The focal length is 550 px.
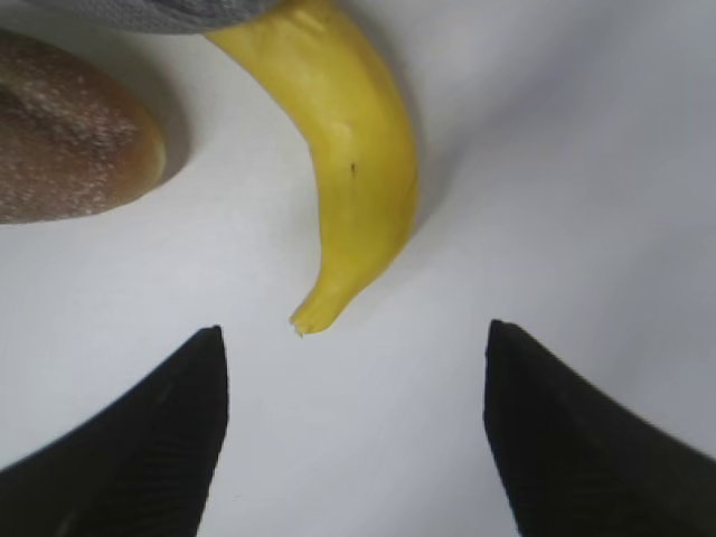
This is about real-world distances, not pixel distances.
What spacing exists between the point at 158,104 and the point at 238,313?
86 millimetres

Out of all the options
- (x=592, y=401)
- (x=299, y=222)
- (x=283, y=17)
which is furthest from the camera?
(x=299, y=222)

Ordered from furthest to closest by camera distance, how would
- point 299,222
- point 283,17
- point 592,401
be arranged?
point 299,222
point 283,17
point 592,401

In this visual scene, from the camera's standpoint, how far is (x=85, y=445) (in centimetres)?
7.5

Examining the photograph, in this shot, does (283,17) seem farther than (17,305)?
No

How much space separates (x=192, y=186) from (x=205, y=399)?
127 millimetres

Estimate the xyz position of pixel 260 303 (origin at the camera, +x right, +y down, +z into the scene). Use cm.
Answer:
(-4.0, 2.2, 22.1)

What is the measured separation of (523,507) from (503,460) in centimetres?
1.0

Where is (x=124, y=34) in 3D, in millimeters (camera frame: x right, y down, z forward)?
(-87, -79, 204)

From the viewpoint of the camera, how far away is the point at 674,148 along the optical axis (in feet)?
0.689

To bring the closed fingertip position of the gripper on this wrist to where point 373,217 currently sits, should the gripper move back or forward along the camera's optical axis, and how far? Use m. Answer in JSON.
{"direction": "forward", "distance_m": 0.059}

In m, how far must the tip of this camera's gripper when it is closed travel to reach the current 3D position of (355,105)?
0.086

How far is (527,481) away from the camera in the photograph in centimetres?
9.8

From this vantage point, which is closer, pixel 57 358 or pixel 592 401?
pixel 592 401

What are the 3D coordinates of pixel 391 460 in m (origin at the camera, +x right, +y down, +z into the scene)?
(0.013, 0.089, 0.232)

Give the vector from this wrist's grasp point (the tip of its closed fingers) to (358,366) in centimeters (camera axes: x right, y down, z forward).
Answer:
(0.0, 2.3, 10.4)

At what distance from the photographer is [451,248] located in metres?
0.217

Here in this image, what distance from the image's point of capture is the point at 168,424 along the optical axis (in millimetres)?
87

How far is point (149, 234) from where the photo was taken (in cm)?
21.6

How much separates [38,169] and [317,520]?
0.176 metres

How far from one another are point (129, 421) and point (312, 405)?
0.153 meters

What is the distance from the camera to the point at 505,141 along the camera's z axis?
210mm

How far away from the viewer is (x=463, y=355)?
224 mm

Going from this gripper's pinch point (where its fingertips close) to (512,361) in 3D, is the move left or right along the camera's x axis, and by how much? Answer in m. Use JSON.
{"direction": "right", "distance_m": 0.029}

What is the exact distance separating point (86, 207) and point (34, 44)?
0.162 feet

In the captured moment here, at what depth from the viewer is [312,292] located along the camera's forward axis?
20.1 centimetres
